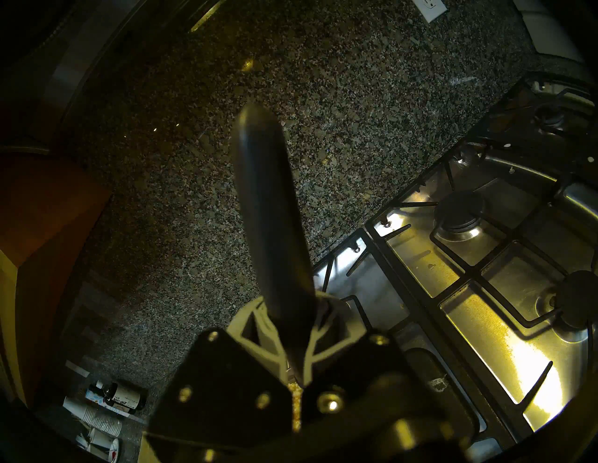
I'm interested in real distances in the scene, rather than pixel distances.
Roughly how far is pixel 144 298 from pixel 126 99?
49.4 cm

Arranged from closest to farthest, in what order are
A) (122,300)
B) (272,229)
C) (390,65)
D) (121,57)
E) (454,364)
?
(272,229)
(454,364)
(121,57)
(390,65)
(122,300)

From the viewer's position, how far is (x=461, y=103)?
451 mm

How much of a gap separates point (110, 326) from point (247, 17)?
0.881 metres

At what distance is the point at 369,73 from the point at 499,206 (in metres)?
0.332

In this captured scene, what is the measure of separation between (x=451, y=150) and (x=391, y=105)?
15.7 centimetres

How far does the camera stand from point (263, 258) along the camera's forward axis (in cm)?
8.5

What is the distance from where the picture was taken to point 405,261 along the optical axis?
362 millimetres

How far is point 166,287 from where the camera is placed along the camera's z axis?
57.4cm

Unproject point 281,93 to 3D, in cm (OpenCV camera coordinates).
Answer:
(-2.5, -25.3, 40.7)

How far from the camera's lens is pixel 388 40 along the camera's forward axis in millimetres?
380

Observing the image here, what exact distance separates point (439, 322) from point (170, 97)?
21.89 inches

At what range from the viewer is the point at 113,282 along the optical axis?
0.546m

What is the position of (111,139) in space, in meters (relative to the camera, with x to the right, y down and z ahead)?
(-0.364, -0.179, 0.394)

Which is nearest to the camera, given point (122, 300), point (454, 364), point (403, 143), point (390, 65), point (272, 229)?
point (272, 229)

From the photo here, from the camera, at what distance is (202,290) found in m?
0.593

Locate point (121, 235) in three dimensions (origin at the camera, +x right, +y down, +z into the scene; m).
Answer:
(-0.407, 0.015, 0.491)

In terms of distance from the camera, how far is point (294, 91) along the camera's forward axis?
16.05 inches

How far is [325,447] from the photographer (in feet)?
0.136

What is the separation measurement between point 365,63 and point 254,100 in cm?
22.4

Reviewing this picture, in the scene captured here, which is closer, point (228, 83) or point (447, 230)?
point (447, 230)

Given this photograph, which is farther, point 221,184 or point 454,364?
point 221,184

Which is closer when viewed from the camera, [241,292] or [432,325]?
[432,325]
